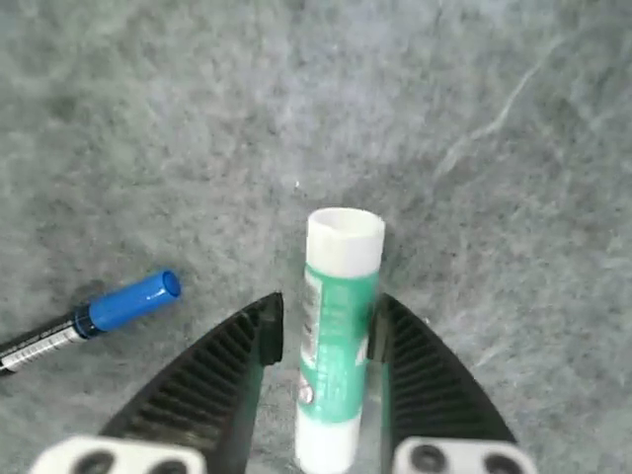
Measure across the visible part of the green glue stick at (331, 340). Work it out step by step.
Real size ≈ 1.8 cm
Edge pixels: (301, 339), (367, 343)
Size in pixels = sqrt((367 - 301)^2 + (343 - 339)^2) = 66 px
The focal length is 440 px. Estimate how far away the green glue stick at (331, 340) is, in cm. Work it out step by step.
Distance from the camera = focal length * real size / size in pixels = 440 * 1.8 / 66 = 12.0 cm
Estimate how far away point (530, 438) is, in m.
0.156
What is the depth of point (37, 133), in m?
0.120
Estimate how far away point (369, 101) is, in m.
0.114
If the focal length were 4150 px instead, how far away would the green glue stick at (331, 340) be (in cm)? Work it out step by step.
Distance from the camera = focal length * real size / size in pixels = 4150 * 1.8 / 66 = 113.2 cm
